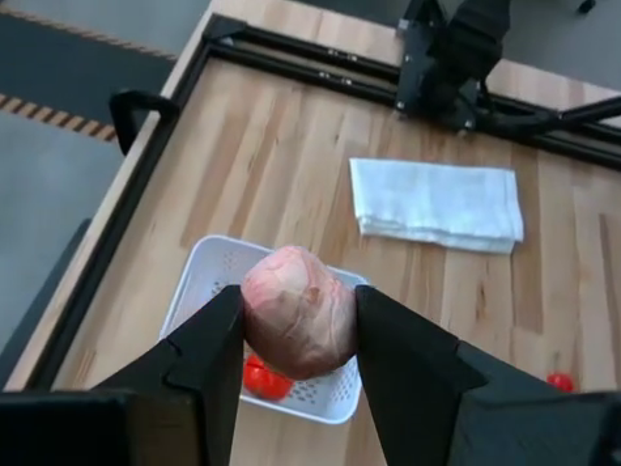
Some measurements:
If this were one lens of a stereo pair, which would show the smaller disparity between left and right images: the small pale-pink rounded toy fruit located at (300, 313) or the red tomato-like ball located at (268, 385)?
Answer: the red tomato-like ball
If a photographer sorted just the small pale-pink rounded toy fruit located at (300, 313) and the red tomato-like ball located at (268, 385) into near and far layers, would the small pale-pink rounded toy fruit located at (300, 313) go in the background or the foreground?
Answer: the foreground
